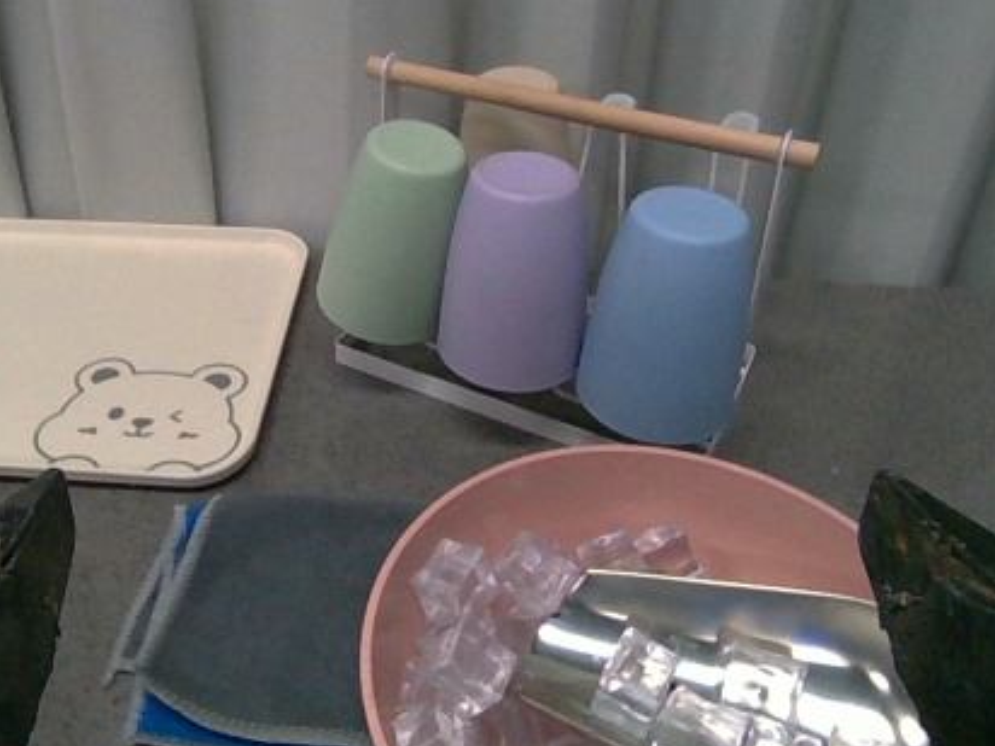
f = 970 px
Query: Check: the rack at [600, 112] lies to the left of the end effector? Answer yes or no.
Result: No
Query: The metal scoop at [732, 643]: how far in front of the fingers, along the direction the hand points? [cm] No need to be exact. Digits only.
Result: 14
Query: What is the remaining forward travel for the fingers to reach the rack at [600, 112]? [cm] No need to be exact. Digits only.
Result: 41
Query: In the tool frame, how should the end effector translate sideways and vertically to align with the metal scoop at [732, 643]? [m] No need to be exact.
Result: right 0.11, then down 0.19
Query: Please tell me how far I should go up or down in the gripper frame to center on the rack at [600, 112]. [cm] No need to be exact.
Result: down 11
